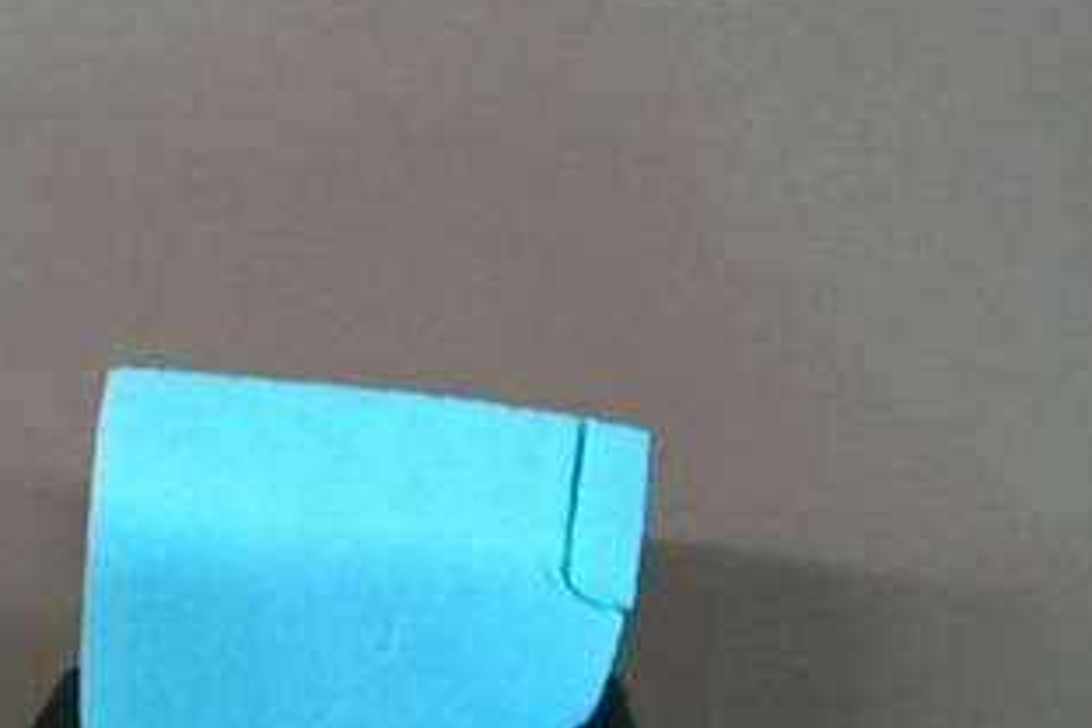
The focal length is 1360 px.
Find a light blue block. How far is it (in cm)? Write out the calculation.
Pixel: (358, 593)
Edges: (84, 679), (575, 725)
Span in pixels = sqrt((575 - 84)^2 + (725 - 679)^2) = 493 px
Actual span: about 4.9 cm
Distance = focal length * actual span / span in pixels = 1360 * 4.9 / 493 = 13.5 cm
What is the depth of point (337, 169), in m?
0.245
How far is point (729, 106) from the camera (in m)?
0.237
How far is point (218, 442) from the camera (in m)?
0.136
